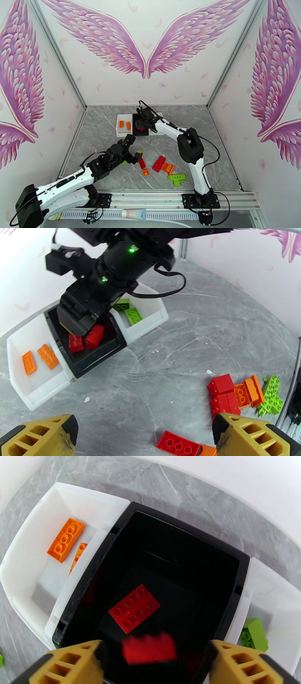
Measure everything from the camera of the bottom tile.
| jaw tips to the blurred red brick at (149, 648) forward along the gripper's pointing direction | 0.03 m |
